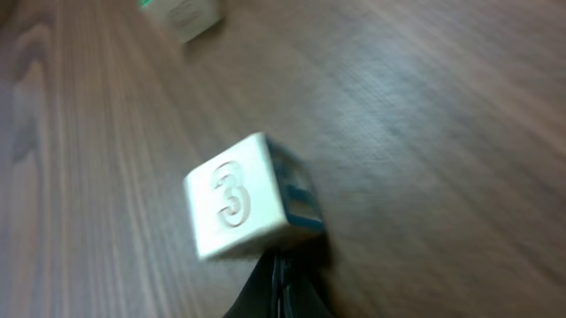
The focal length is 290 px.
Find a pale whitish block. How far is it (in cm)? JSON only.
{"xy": [254, 211], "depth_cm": 7.9}
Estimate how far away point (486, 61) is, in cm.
8.8
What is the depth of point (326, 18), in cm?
12.5
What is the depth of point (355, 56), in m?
0.112
